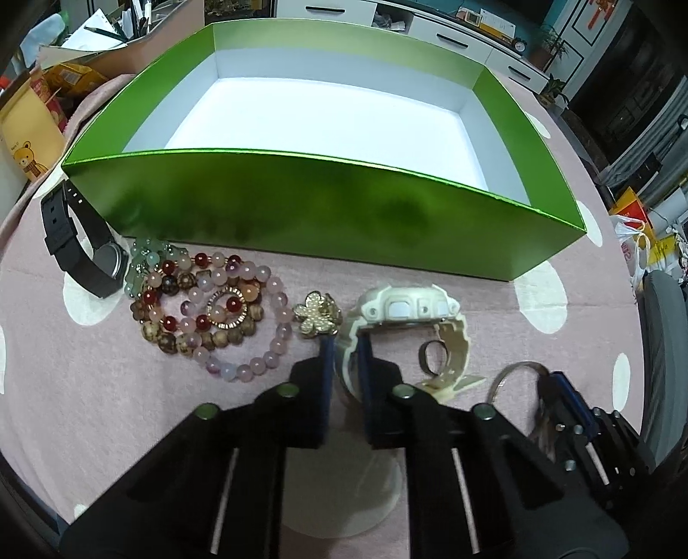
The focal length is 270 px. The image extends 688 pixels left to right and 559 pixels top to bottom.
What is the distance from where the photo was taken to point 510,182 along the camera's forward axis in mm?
162

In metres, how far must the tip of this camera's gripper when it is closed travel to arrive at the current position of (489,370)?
0.09

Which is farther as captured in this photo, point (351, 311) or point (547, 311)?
point (547, 311)

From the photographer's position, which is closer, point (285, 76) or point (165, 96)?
point (165, 96)

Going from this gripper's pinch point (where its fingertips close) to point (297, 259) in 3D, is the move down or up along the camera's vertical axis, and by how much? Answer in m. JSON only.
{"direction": "up", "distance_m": 0.042}

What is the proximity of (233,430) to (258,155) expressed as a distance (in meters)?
0.09

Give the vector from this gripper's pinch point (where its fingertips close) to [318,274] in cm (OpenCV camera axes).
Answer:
(-1.4, -3.4, 1.2)

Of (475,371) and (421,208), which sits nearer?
(421,208)

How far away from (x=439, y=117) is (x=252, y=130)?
18.3 centimetres

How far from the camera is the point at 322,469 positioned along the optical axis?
104 mm

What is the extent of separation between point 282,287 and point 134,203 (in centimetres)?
9.0

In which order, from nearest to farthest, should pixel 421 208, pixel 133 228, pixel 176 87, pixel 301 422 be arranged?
1. pixel 301 422
2. pixel 421 208
3. pixel 133 228
4. pixel 176 87

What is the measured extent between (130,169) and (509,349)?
0.23m

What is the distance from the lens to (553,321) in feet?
0.52

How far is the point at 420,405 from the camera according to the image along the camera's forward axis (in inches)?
2.81

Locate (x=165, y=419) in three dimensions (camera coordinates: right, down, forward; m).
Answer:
(-0.093, 0.076, 0.098)

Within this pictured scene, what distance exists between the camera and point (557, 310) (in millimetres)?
163

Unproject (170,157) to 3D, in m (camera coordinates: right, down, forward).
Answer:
(-0.063, -0.042, 0.074)

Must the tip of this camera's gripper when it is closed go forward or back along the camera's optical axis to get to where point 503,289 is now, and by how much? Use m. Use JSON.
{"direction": "forward", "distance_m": 0.029}

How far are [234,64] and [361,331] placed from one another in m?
0.28

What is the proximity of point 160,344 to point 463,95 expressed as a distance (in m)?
0.33

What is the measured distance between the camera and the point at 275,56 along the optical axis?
18.7 centimetres

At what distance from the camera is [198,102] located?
0.18 m

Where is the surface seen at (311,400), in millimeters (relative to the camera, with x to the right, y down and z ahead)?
(-11, 41, 78)

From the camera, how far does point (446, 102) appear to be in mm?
226

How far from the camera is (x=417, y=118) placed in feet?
0.71

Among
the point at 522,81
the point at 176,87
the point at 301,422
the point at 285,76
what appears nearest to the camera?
the point at 301,422
